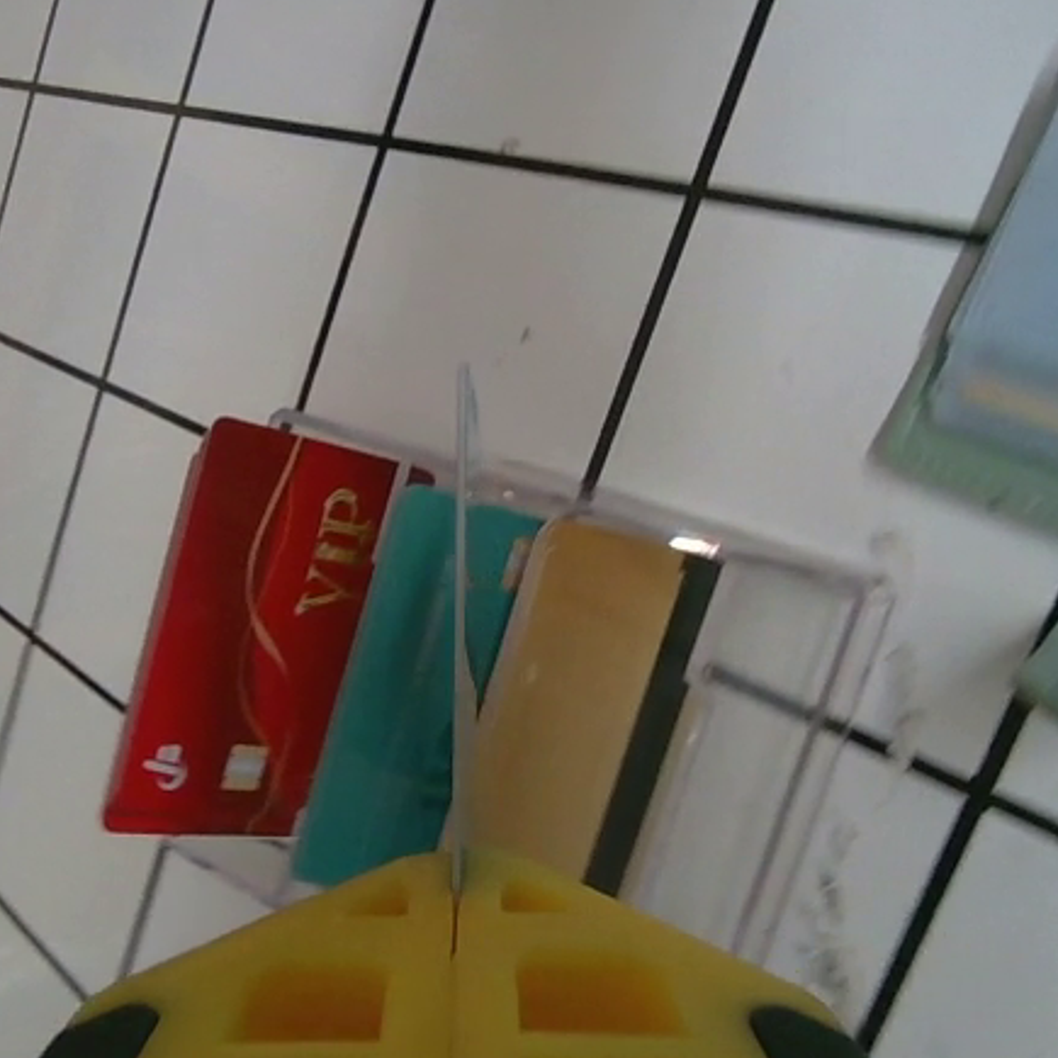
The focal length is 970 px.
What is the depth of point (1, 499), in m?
0.382
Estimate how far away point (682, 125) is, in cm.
22.3
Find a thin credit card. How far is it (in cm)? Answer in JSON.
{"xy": [263, 582], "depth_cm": 20.6}
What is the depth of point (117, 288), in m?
0.346
